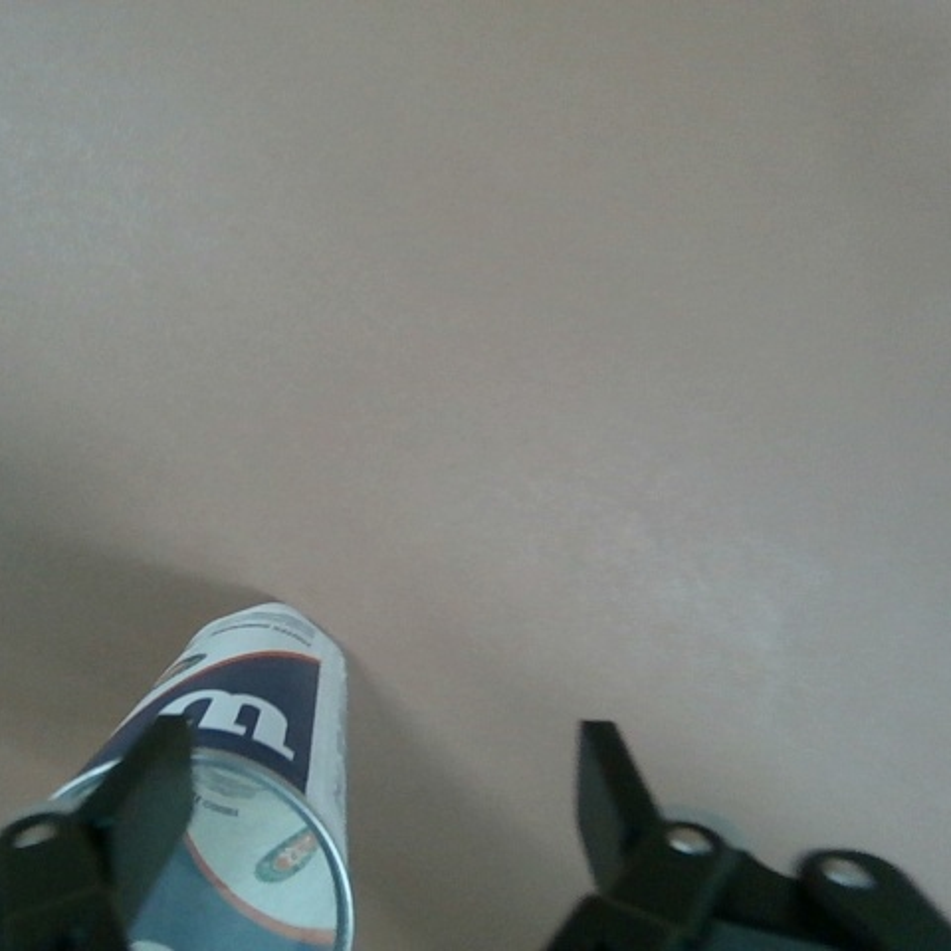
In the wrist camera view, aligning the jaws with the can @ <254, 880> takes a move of 0.028 m to the left and 0.023 m down.
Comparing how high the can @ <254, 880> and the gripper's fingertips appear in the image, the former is lower.
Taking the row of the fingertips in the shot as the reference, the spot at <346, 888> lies below it.
